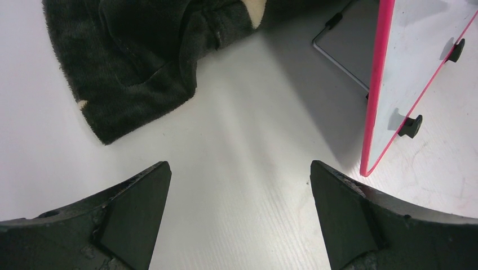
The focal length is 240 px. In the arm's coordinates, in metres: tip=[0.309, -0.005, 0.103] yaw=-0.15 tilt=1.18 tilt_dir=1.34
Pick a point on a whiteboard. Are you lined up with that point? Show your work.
Whiteboard: at (422, 26)
Where the gripper would land if lowered vertically: (222, 181)
Gap right in the image ≈ 0.133 m
Gap up in the image ≈ 0.101 m
Image right, in the arm's axes = (cos(yaw), sin(yaw)) = (cos(-0.15), sin(-0.15)) = (0.989, -0.149)
Image up, in the arm's axes = (-sin(yaw), cos(yaw)) = (0.149, 0.989)
Move = gap right × image right + gap up × image up = 0.133 × (0.989, -0.149) + 0.101 × (0.149, 0.989) = (0.147, 0.080) m
Goal = tip + move = (0.309, -0.005) + (0.147, 0.080) = (0.456, 0.075) m
Length of the move = √(0.147² + 0.080²) = 0.167 m
Lined up (within 0.02 m)? 0.167 ≥ 0.02, so no
